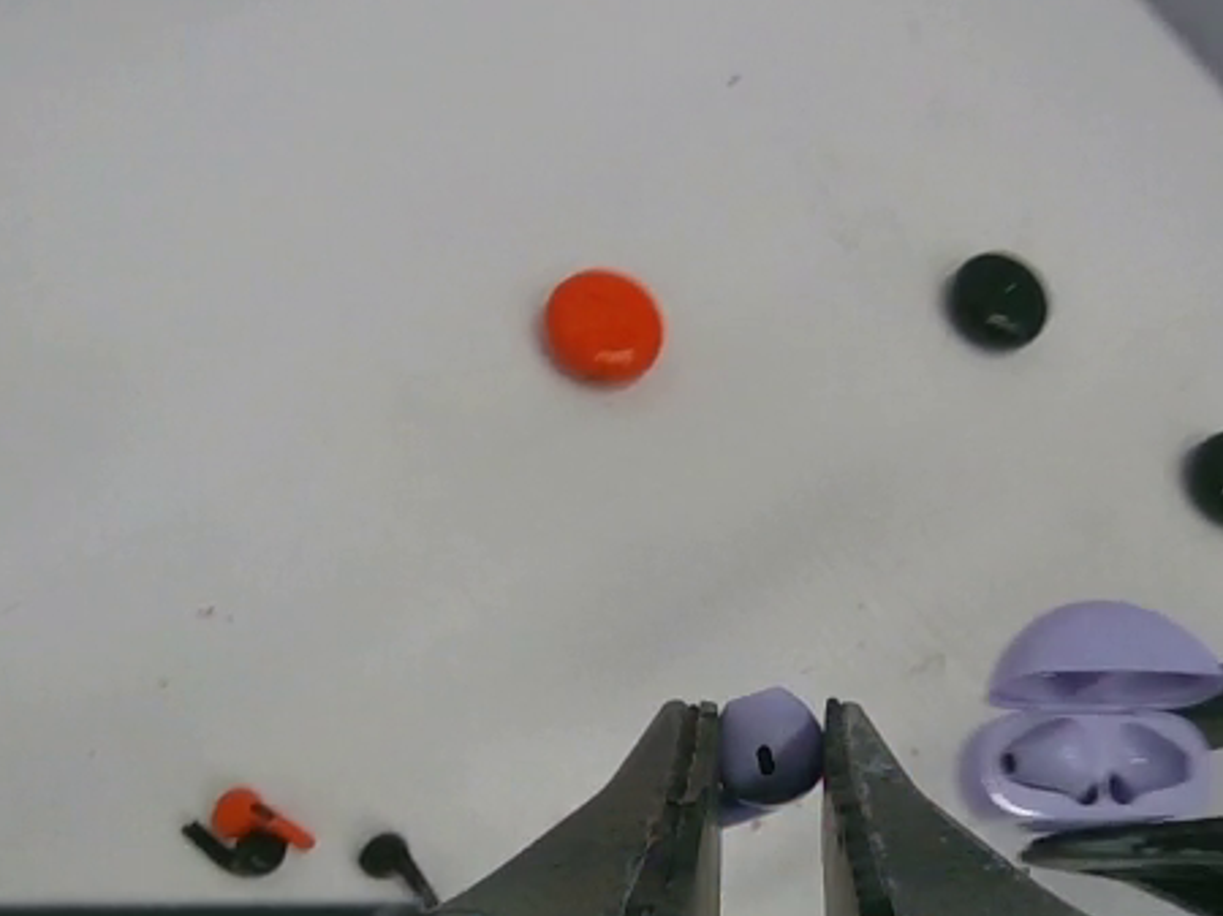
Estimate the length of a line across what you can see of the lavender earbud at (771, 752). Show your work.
Physical span: about 1.6 cm
Edges: (771, 689), (771, 803)
Apparent span = 803 - 689 = 114 px
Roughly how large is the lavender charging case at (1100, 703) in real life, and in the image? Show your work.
Physical span: about 4.2 cm
Edges: (1079, 823), (1119, 604)
Apparent span = sqrt((1119 - 1079)^2 + (823 - 604)^2) = 223 px
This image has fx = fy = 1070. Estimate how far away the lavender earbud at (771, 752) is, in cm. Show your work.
Distance = focal length * physical span / apparent span = 1070 * 1.6 / 114 = 15.0 cm
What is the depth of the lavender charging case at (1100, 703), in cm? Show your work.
Distance = focal length * physical span / apparent span = 1070 * 4.2 / 223 = 20.2 cm
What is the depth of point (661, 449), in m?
0.439
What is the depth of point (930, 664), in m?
0.444
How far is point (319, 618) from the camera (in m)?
0.377
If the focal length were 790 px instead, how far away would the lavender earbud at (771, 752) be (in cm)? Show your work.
Distance = focal length * physical span / apparent span = 790 * 1.6 / 114 = 11.1 cm
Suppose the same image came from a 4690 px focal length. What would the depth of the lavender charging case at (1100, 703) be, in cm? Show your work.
Distance = focal length * physical span / apparent span = 4690 * 4.2 / 223 = 88.3 cm
